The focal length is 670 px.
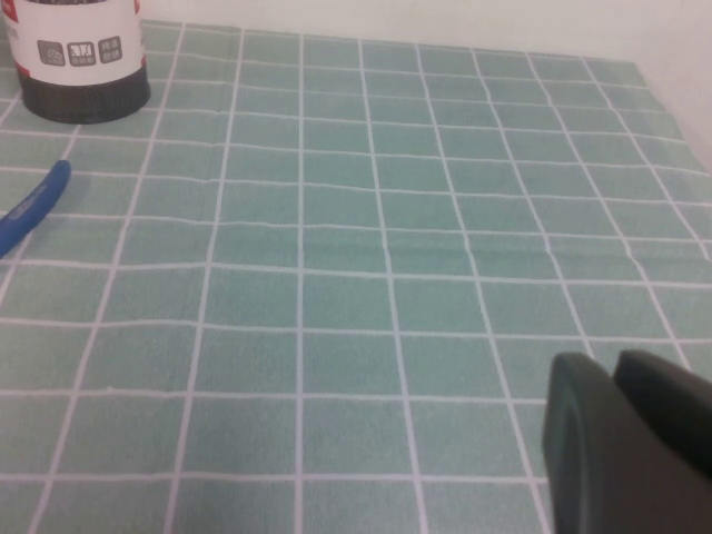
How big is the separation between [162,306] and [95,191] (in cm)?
9.8

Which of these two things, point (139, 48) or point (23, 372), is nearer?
point (23, 372)

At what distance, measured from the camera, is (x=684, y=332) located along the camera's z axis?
34.3cm

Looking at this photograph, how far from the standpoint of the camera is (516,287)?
353 mm

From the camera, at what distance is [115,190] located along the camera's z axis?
1.234 feet

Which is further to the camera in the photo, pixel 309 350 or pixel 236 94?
pixel 236 94

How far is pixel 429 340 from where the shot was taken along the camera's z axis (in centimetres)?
31.8

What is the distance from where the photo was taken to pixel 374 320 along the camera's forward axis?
1.061ft

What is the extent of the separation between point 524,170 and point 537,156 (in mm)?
24

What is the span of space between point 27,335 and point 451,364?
189mm

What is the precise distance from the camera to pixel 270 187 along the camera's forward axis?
0.40 m

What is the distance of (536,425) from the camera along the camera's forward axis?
11.36 inches

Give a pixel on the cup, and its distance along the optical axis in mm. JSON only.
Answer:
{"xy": [77, 67], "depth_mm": 395}

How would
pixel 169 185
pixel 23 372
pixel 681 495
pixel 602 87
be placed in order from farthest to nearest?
pixel 602 87
pixel 169 185
pixel 23 372
pixel 681 495

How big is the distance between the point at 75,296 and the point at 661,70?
1.685 feet

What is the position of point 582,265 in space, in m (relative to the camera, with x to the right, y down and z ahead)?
(0.131, -0.005, 0.374)

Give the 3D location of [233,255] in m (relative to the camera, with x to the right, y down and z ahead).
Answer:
(-0.059, -0.010, 0.347)

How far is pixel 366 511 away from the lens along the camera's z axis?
251mm
